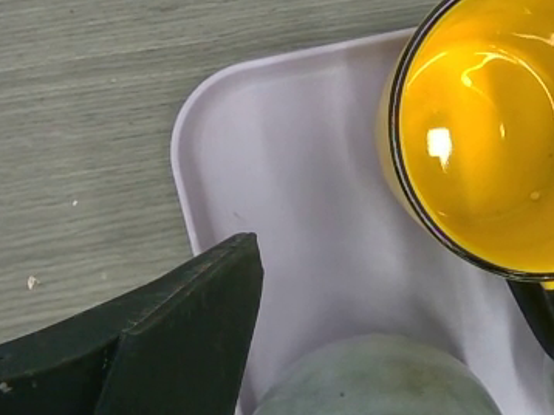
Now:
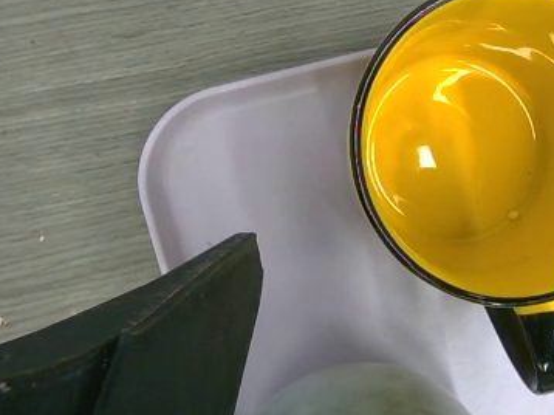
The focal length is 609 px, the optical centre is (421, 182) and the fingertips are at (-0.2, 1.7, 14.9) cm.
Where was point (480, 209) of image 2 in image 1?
[503, 190]
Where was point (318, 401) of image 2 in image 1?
[341, 366]
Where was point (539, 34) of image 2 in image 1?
out of view
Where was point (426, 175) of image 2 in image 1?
[451, 157]
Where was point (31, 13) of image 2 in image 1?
out of view
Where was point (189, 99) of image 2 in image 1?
[222, 73]
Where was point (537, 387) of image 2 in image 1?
out of view
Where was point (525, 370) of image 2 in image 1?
[549, 343]
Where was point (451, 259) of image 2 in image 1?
[477, 236]
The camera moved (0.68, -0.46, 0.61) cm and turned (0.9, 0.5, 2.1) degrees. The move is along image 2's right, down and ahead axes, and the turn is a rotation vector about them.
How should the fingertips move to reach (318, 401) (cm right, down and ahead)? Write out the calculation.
Same point in image 1: (341, 366)
Lens distortion: small
With the camera's turn undone = (341, 366) rotated by (-0.9, -0.5, -2.1) degrees = (342, 380)
Shift in x = 342 - 318 = 24 px
Pixels from centre = 342 - 421 = -79 px
Depth = (focal length * move right - pixels from centre * move ahead) / shift = (609 * 0.68 - (-79) * 0.61) / 24 = (414.12 - (-48.19)) / 24 = 462.31 / 24 = 19.3 cm
Right of the camera = (x - centre x) * depth / focal length = (318 - 421) * 19.3 / 609 = -3.3 cm
Down from the camera = (y - centre y) * depth / focal length = (401 - 182) * 19.3 / 609 = 6.9 cm
From the fingertips = (right, down, depth) - fingertips = (-3.3, 6.9, 19.3) - (-0.2, 1.7, 14.9) = (-3.1, 5.2, 4.4) cm
Would the fingertips close on that exact spot? no
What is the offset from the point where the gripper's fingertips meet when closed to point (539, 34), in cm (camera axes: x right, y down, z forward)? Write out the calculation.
Same point in image 1: out of view, so can't triangulate
Estimated depth: about 19.0 cm
Right of the camera = (x - centre x) * depth / focal length = (539 - 421) * 19.0 / 609 = 3.7 cm
Down from the camera = (y - centre y) * depth / focal length = (34 - 182) * 19.0 / 609 = -4.6 cm
From the fingertips = (right, down, depth) - fingertips = (3.7, -4.6, 19.0) - (-0.2, 1.7, 14.9) = (3.9, -6.3, 4.1) cm
Would the fingertips close on that exact spot? no
